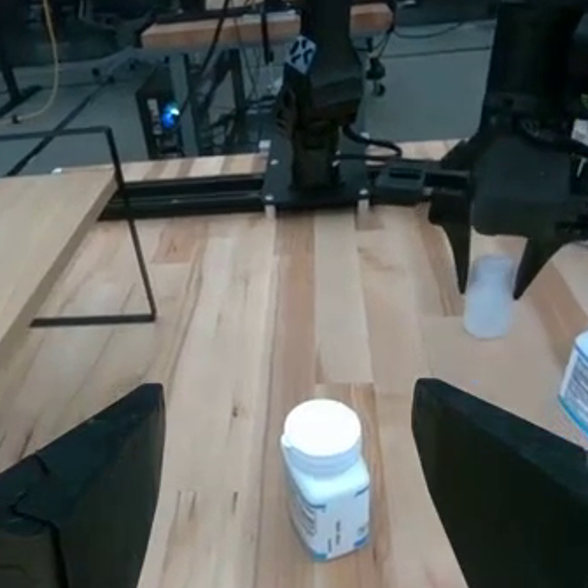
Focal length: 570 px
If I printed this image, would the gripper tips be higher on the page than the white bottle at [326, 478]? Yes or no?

yes

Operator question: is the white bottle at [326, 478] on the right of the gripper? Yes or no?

yes

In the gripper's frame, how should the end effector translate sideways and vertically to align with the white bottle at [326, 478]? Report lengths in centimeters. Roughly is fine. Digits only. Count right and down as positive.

[4, 12]

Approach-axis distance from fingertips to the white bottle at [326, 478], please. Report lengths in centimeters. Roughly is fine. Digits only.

15

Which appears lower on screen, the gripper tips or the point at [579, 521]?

the point at [579, 521]

